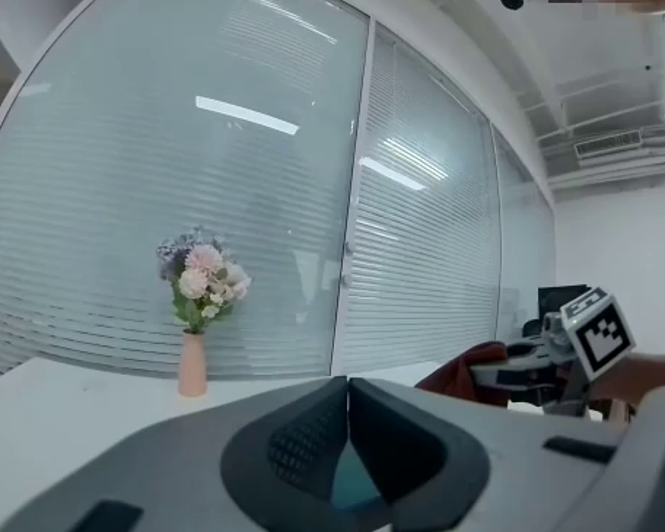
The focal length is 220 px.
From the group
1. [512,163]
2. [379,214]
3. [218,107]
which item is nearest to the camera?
[218,107]

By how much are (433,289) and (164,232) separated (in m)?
0.90

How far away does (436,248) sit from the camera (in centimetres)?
84.0

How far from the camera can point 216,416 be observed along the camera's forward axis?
63 millimetres

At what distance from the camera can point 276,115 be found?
0.56 m

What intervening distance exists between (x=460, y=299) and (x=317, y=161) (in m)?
0.84

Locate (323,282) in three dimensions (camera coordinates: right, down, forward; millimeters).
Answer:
(-27, 45, 610)

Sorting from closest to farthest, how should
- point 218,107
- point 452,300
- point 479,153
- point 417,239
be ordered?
point 218,107
point 417,239
point 452,300
point 479,153

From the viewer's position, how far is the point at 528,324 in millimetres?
875

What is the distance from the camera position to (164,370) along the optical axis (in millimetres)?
425

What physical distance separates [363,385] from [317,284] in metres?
0.51

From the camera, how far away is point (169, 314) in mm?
442

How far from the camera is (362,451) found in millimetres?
87

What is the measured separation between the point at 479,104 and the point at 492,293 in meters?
1.32

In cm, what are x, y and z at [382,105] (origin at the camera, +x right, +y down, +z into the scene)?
(18.8, -63.1, 73.8)

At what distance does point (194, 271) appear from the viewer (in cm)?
32.1

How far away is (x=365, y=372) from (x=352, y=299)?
0.25 m

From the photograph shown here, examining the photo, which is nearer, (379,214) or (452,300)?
(379,214)

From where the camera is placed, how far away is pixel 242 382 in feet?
1.59

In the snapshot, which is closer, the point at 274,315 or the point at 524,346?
the point at 524,346

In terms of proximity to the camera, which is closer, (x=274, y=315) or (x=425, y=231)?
(x=274, y=315)

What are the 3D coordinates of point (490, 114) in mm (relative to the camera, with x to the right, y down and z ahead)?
(1183, -1170, 1241)

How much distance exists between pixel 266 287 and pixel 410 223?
549 millimetres
